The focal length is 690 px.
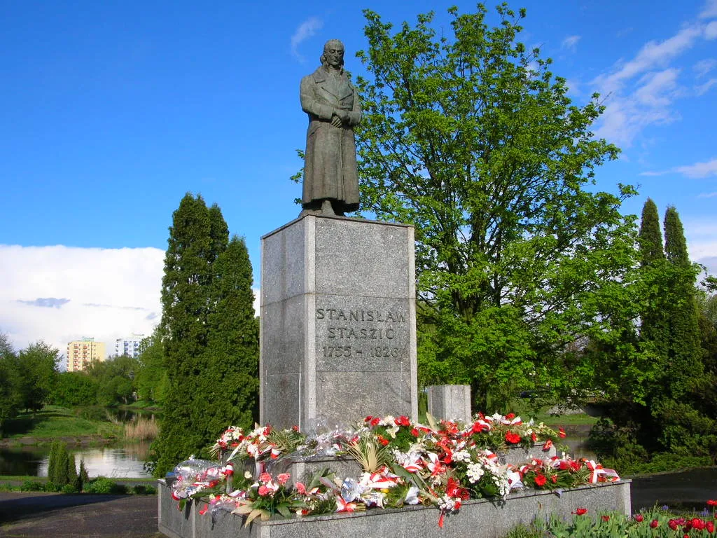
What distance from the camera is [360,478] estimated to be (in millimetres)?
5473

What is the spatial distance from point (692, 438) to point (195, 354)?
15.1 meters

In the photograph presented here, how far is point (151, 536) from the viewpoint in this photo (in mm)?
7074

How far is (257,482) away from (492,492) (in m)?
1.96

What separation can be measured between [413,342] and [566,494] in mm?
2088

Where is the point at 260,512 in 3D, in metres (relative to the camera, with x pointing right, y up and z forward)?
(-0.72, -1.79, 5.04)

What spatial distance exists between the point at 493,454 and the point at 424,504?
2.99ft

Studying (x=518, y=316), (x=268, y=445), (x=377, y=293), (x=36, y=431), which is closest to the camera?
(x=268, y=445)

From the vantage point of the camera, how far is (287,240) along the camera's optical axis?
7250 mm

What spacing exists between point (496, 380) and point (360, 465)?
10.3 m

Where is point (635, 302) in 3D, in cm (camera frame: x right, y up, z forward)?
(606, -74, 1501)

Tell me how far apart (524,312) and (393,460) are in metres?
11.0

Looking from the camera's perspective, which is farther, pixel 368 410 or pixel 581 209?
pixel 581 209

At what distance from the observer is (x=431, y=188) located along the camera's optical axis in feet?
57.2

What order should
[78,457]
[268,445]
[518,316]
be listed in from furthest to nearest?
[78,457] > [518,316] > [268,445]

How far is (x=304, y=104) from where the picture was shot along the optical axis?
7.50 m

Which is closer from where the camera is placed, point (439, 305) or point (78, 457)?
point (439, 305)

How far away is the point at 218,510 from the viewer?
18.7ft

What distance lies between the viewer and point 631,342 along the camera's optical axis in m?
16.4

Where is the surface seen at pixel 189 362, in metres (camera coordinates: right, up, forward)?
(-5.59, -3.09, 22.69)

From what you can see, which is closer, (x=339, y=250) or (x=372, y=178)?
(x=339, y=250)

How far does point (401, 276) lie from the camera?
7.30 meters

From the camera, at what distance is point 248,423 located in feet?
72.6
